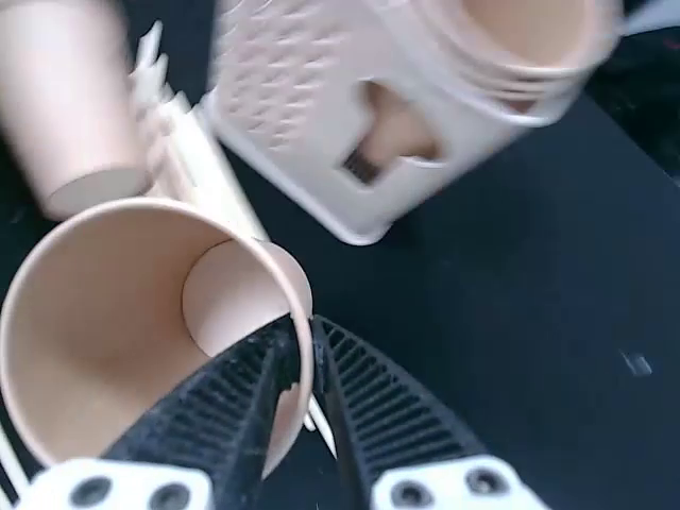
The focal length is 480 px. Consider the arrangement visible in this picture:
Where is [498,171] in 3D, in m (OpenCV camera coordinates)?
(0.121, -0.056, 0.353)

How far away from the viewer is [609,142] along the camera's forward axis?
0.393 metres

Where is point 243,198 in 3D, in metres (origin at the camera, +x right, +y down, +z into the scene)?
(-0.054, -0.030, 0.289)

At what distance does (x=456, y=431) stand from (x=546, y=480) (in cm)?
26.8

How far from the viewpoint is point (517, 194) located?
0.353m

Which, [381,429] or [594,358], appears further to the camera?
[594,358]

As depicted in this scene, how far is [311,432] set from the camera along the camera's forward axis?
10.62 inches

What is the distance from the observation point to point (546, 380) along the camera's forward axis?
323 mm

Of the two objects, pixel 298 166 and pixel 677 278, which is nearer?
pixel 298 166

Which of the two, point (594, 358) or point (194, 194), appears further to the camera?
point (594, 358)

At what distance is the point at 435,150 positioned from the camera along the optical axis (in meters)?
0.212

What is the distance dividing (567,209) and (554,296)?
7.0cm

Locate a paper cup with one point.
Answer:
(116, 319)

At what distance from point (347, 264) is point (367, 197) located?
52mm

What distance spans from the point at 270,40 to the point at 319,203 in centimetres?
10.5

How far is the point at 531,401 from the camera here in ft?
1.036

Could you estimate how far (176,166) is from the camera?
0.280 metres

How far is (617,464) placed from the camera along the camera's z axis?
32.3cm
